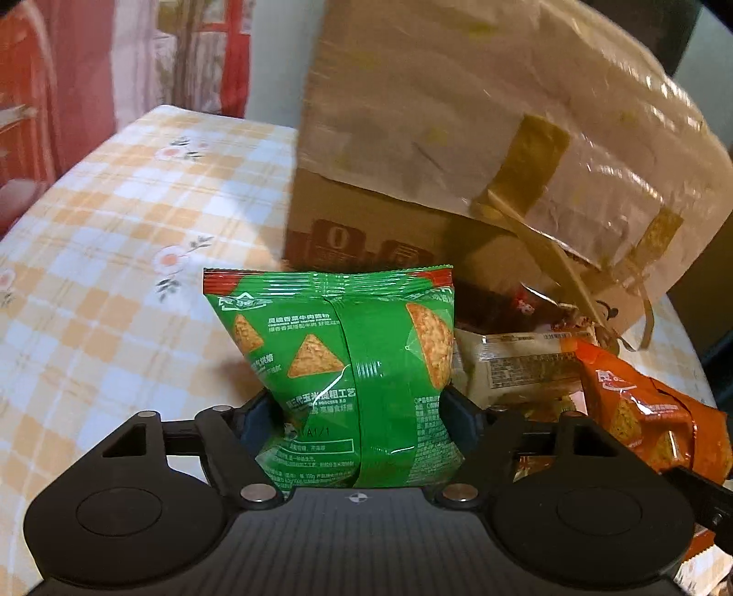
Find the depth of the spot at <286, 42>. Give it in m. The depth is 0.809 meters.
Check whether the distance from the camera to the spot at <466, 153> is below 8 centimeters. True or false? false
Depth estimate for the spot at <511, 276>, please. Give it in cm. The camera is 20.7 centimeters from the spot at <511, 276>.
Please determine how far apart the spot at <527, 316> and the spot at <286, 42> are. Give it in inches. The distance is about 42.2 inches.
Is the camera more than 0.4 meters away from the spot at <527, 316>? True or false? false
